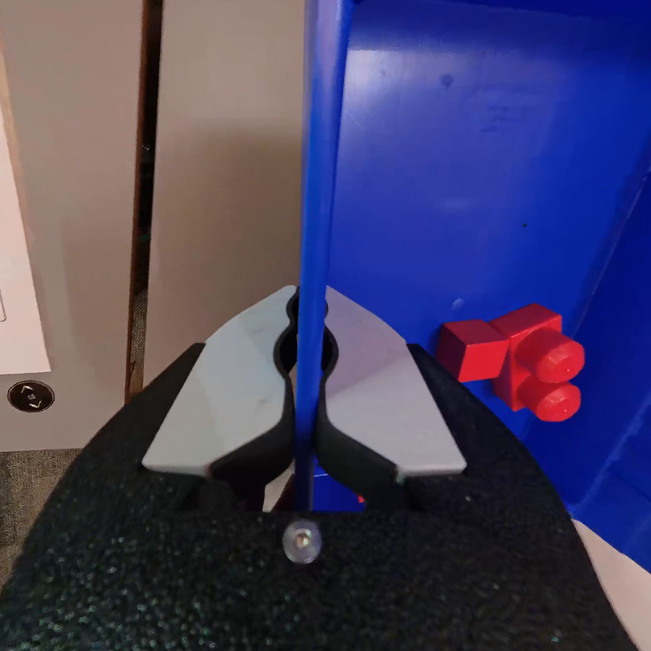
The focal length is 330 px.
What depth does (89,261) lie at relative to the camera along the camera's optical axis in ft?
0.856

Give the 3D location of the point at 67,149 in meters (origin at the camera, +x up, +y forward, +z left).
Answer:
(0.131, 0.226, 0.193)

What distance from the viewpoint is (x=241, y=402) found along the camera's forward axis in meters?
0.075

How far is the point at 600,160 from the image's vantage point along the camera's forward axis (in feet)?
0.544

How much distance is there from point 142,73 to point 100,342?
224 mm

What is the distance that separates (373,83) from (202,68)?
187 mm

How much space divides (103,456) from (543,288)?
21.8 centimetres

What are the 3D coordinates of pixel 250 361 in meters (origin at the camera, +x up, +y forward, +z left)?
(-0.009, 0.087, 0.021)

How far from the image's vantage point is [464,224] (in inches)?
6.55

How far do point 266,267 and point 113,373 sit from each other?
182 mm

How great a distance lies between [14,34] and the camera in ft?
0.636

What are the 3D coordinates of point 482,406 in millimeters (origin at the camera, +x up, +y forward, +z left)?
(-18, 78, -35)

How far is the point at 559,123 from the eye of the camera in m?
0.154

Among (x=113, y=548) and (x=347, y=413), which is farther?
(x=347, y=413)

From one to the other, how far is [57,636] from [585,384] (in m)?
0.266

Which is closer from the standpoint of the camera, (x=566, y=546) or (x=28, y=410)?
(x=566, y=546)

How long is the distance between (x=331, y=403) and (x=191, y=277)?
0.869ft

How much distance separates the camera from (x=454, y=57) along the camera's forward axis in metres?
0.134

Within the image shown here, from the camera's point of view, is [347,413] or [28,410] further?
[28,410]

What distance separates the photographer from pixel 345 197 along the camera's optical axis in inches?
5.82

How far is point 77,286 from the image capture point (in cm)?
26.4

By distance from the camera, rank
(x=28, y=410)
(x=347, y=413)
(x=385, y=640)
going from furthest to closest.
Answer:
1. (x=28, y=410)
2. (x=347, y=413)
3. (x=385, y=640)

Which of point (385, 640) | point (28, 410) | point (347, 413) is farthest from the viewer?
point (28, 410)
